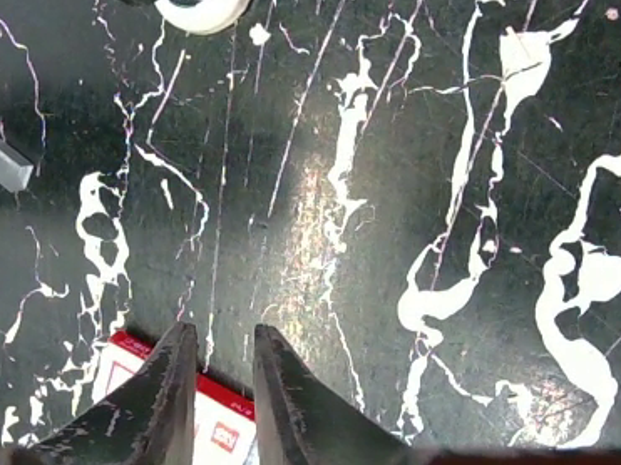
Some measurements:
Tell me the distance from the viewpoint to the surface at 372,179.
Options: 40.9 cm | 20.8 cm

20.8 cm

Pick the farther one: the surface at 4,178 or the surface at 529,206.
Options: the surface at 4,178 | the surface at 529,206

the surface at 4,178

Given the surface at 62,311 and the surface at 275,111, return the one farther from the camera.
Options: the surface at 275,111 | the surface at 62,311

the surface at 62,311

